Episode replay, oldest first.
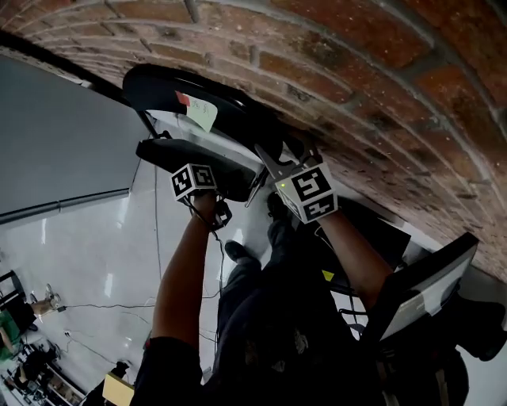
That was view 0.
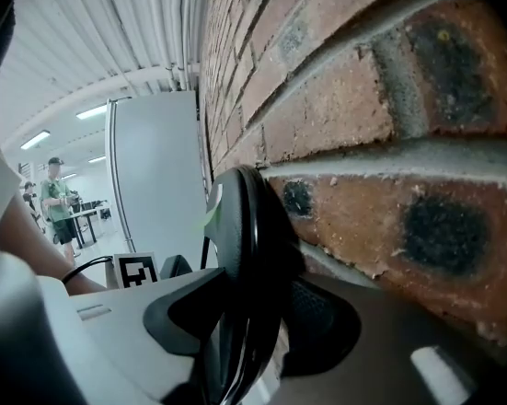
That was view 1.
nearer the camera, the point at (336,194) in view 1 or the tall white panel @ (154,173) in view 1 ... the point at (336,194) in view 1
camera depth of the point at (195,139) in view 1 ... 70.5 centimeters
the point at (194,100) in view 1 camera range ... 66.5 centimeters
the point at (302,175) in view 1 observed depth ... 9.0 centimeters
